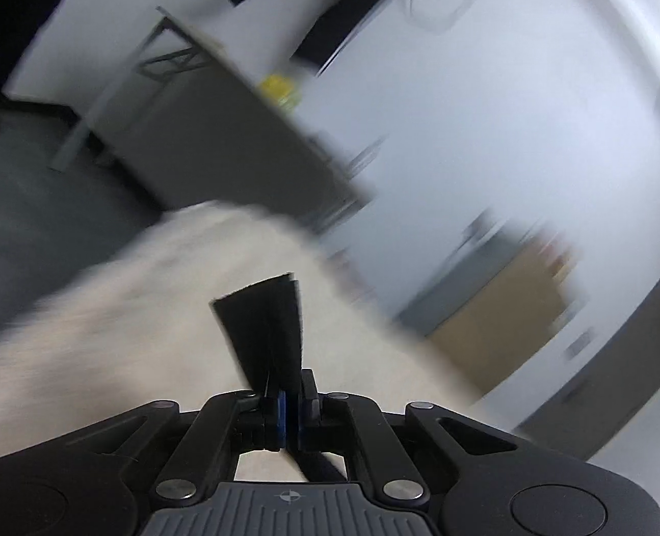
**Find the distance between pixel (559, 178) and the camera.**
5.0 ft

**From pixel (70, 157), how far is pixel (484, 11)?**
6.2 ft

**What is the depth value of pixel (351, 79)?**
4.7 ft

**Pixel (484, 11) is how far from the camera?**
4.4 ft

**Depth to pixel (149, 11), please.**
4.3 ft

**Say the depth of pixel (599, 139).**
4.9 ft

